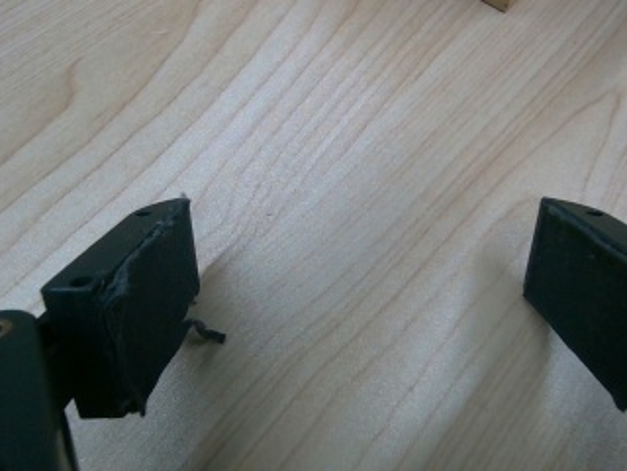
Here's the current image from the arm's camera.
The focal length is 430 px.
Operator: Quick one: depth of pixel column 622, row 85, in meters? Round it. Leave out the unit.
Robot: 0.12
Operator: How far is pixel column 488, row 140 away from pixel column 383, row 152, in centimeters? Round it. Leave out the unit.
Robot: 3
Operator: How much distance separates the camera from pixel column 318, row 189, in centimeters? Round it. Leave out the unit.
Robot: 11
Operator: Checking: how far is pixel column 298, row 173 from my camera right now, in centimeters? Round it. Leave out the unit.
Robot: 11
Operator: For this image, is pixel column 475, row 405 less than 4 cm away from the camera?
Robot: No.
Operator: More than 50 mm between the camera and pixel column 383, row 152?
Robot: Yes.
